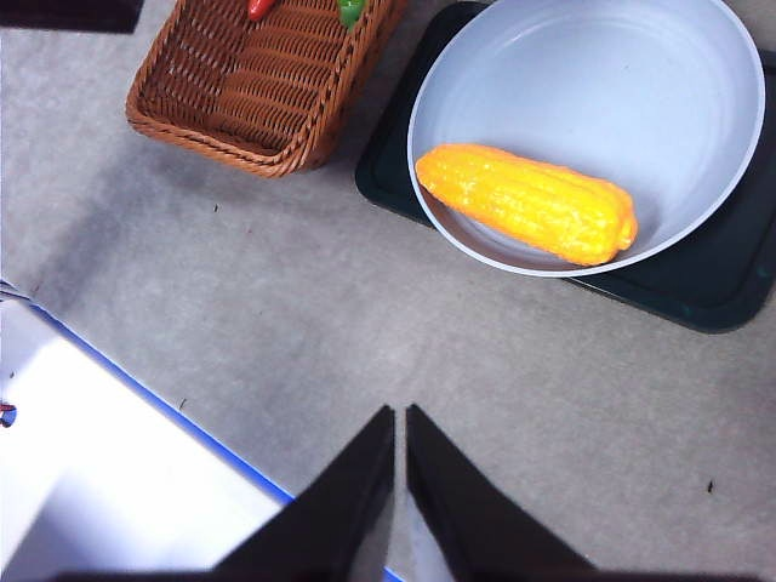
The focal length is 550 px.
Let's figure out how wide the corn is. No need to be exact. 0.04 meters.
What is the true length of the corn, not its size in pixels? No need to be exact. 0.13 meters.
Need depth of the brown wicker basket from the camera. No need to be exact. 0.45 meters.
